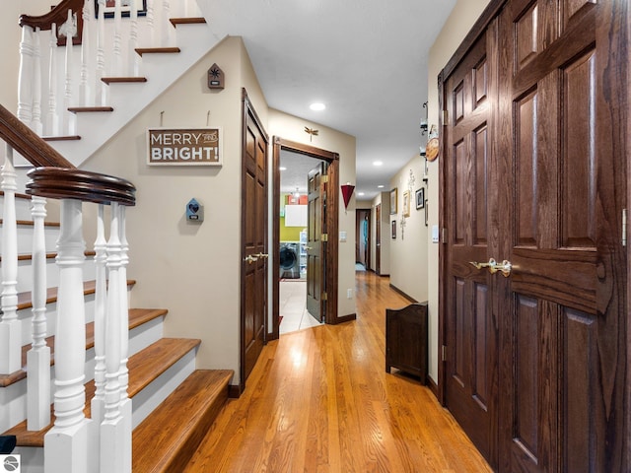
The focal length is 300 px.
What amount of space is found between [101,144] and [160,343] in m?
1.38

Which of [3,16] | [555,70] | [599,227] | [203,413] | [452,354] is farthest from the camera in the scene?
[3,16]

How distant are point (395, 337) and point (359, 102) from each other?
7.54 ft

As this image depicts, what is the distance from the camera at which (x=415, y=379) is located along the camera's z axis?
2277mm

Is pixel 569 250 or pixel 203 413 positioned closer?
pixel 569 250

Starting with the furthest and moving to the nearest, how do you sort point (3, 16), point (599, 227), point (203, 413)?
1. point (3, 16)
2. point (203, 413)
3. point (599, 227)

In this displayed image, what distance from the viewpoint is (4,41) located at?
2367 mm

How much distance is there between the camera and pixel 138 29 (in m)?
2.35

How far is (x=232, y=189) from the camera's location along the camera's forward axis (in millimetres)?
2006

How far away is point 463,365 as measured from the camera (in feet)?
5.42

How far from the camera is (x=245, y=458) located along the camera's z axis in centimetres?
142

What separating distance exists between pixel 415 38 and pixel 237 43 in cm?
124

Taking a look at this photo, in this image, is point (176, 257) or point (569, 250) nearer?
point (569, 250)

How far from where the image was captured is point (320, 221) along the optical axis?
13.1 feet

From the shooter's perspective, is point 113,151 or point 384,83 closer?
point 113,151

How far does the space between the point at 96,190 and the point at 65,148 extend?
1665 millimetres

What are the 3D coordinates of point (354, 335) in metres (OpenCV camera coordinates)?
(0.44, 1.11, 3.36)

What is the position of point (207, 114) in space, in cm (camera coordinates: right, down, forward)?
(-73, -83, 203)

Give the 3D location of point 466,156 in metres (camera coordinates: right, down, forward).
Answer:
(0.83, -0.44, 1.64)

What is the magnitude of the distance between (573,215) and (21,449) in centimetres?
190

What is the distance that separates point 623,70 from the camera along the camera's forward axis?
748 millimetres

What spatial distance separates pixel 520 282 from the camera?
1181 millimetres

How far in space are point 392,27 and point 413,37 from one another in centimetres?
20
